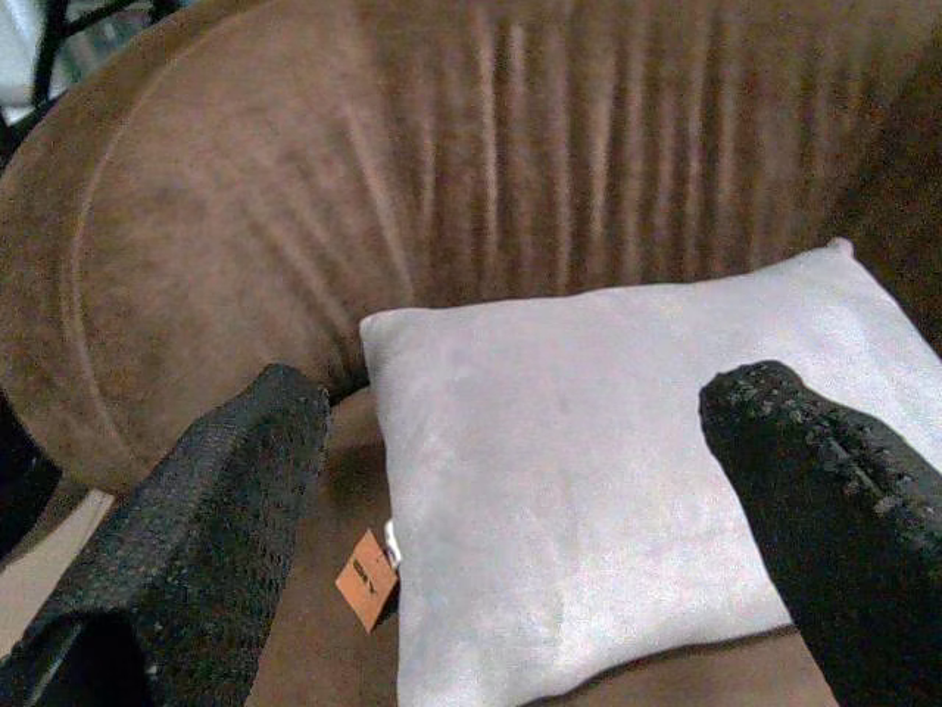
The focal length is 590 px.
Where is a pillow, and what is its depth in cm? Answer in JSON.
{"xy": [577, 544], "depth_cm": 30.9}
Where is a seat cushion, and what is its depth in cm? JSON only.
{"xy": [321, 662], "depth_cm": 36.3}
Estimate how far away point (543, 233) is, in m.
0.536
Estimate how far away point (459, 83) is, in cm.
50.2
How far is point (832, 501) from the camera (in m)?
0.072
